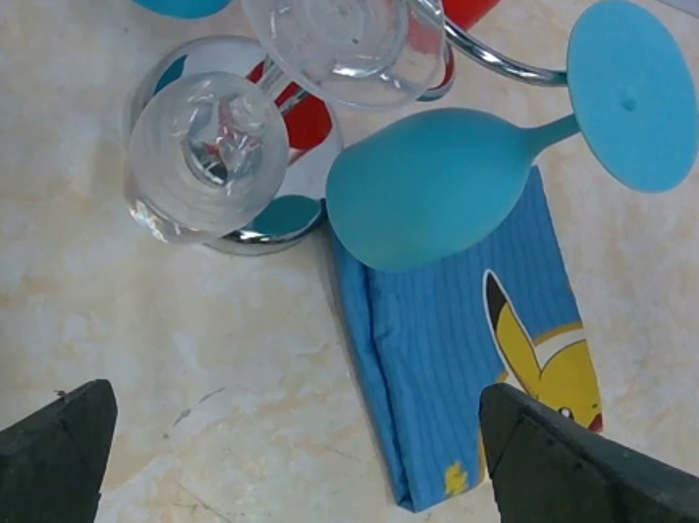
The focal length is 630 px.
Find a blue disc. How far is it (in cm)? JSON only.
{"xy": [632, 87], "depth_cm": 23.4}
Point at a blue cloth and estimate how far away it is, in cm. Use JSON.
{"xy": [423, 341], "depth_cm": 45.2}
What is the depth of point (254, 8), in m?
0.170
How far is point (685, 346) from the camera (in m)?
0.624
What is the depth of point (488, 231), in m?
0.308
